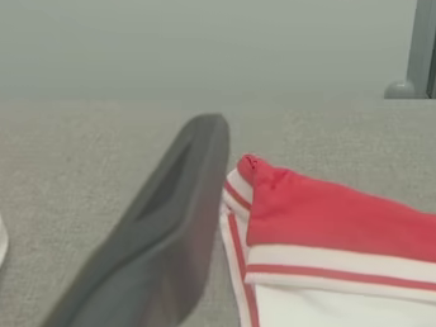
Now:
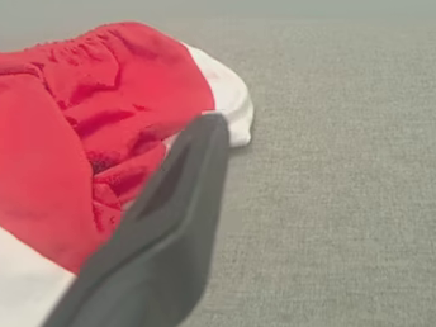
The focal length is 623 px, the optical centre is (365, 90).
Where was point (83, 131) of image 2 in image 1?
out of view
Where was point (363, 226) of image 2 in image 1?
out of view
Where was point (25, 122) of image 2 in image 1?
out of view
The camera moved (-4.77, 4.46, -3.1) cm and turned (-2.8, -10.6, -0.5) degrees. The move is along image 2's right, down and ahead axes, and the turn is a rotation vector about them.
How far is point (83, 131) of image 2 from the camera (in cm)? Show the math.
Match in image 1: out of view, so can't triangulate
Estimated depth: about 29.5 cm
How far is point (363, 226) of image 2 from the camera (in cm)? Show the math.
Match in image 1: out of view, so can't triangulate
Estimated depth: about 26.8 cm
